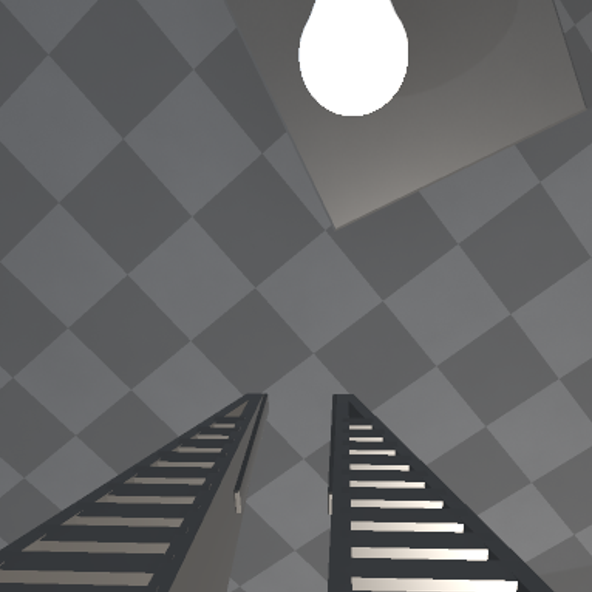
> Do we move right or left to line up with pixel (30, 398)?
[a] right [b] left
b
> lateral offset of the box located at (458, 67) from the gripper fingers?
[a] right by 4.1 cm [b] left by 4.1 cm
a
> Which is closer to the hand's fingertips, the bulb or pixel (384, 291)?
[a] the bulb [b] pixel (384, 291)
a
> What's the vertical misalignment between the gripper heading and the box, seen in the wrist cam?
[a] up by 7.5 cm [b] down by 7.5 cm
a
